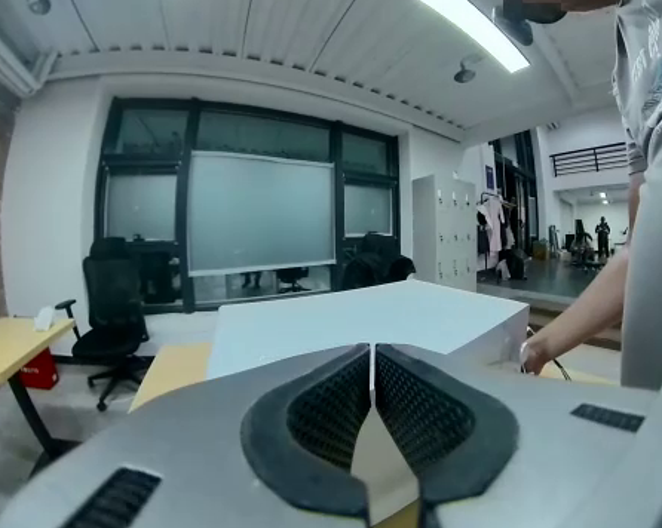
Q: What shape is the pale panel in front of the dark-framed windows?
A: Roughly rectangular
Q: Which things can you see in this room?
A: There are office chairs, a white box-like object, wooden-topped tables, grey lockers, hanging clothes, windows and a person.
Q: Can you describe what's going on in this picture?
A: A gripper with dark textured fingers faces a large white box-like object in an office-like room, while a person stands at the right with a hand near it.
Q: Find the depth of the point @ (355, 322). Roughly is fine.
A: 32cm.
